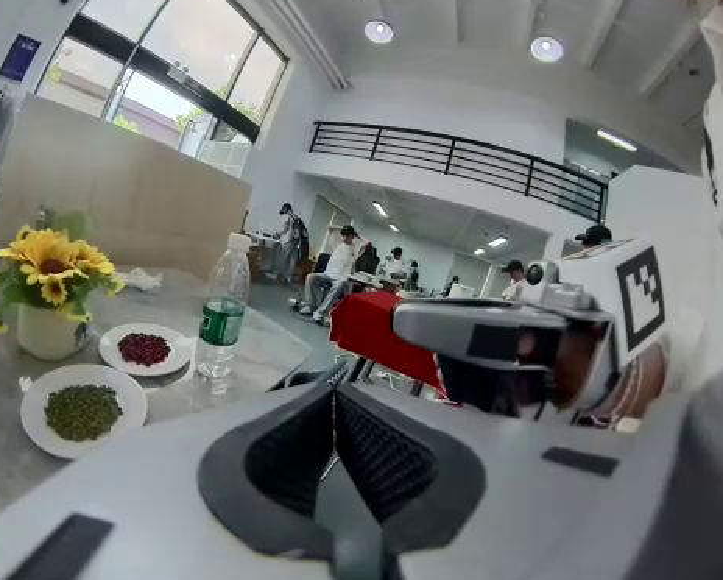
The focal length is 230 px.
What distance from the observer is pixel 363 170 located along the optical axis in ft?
13.857

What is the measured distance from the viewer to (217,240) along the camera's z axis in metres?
0.973

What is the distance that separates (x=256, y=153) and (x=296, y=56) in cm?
275.8

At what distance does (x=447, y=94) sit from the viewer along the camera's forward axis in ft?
11.352

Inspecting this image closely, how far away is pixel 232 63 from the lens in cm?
245.2

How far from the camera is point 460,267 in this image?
18.068 ft

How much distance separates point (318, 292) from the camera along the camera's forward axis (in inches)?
127.94

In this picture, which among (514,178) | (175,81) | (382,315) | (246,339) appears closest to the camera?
(246,339)

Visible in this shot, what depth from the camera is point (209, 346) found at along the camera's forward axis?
0.309 m

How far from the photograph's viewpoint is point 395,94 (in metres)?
3.788

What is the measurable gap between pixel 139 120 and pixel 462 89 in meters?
5.339

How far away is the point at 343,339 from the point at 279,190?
157.93 inches

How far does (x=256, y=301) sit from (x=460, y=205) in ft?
11.912

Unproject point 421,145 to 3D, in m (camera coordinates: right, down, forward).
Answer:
(1.178, -2.641, 3.877)

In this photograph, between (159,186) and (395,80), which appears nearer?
(159,186)

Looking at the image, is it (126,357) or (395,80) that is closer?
(126,357)

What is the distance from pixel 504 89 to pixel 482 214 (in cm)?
239.3

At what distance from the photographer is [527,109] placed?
305.9 centimetres

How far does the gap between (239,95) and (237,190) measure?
3710 millimetres

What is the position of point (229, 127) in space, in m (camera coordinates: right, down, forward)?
(-2.204, -2.777, 3.060)

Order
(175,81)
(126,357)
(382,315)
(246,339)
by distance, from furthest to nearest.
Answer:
(175,81), (382,315), (246,339), (126,357)

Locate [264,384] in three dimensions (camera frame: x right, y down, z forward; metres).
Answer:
(-0.164, 0.167, 0.376)
